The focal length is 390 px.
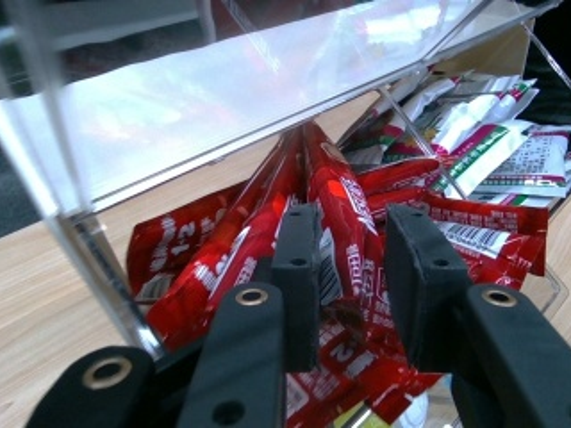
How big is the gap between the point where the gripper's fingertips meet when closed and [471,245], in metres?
0.05

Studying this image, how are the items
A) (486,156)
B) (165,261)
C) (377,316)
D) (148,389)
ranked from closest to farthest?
(148,389) < (377,316) < (165,261) < (486,156)

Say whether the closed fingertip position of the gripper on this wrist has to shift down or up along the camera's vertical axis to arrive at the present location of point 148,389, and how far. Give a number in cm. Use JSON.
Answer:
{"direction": "down", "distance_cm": 1.9}

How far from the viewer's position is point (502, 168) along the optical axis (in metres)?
0.20

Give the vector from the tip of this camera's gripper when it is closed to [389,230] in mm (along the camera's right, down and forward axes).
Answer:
(8, -3, -17)

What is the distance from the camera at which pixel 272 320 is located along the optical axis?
0.06 m

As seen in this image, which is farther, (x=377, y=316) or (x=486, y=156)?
(x=486, y=156)

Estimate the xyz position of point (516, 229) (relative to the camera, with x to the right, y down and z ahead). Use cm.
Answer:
(8.3, 0.5, 13.3)

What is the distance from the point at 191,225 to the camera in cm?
13.2

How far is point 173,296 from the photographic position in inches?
3.66

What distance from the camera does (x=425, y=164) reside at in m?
0.14

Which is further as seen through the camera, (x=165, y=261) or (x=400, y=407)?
(x=165, y=261)

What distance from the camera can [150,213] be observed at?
44.1 cm

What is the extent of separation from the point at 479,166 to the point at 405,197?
0.202 ft

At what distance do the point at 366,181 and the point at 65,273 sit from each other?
34.3cm

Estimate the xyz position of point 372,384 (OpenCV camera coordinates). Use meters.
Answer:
(0.024, 0.048, 0.106)

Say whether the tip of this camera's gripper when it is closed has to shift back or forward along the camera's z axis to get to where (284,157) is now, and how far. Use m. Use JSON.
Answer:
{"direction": "forward", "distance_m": 0.052}

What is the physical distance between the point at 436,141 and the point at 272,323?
0.493 feet

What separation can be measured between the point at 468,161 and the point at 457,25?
7.0 cm

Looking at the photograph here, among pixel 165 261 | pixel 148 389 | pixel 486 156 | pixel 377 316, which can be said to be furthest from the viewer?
pixel 486 156

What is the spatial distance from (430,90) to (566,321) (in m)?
0.30

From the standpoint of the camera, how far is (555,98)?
22.5cm

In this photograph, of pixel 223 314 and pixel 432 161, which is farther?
pixel 432 161

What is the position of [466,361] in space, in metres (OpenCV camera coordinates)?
(0.033, 0.027, 0.069)

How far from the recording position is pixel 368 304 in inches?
3.71

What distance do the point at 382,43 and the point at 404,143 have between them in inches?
1.84

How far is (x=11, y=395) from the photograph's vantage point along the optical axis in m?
0.31
